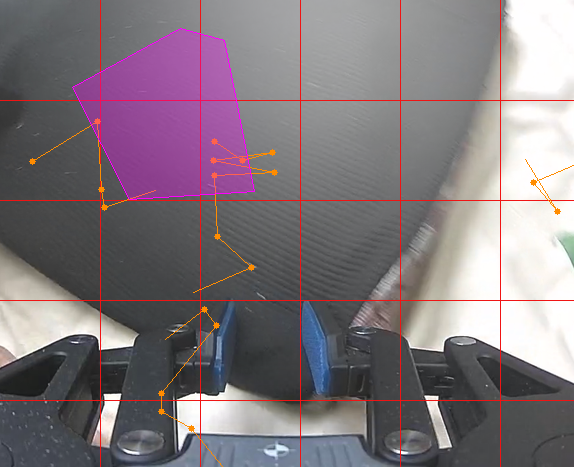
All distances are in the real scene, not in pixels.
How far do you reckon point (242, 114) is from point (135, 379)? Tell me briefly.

Straight line: 13.1 cm.

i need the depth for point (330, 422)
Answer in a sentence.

The depth is 15.3 cm.

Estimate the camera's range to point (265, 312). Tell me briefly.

15.6 cm or so.

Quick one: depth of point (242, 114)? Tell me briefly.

Close to 18.3 cm.

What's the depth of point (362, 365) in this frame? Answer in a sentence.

Its depth is about 9.4 cm.

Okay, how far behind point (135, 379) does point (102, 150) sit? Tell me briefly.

10.8 cm more distance.

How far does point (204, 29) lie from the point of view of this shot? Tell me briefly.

About 20.3 cm.

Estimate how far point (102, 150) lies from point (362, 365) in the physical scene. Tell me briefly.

Roughly 14.6 cm.

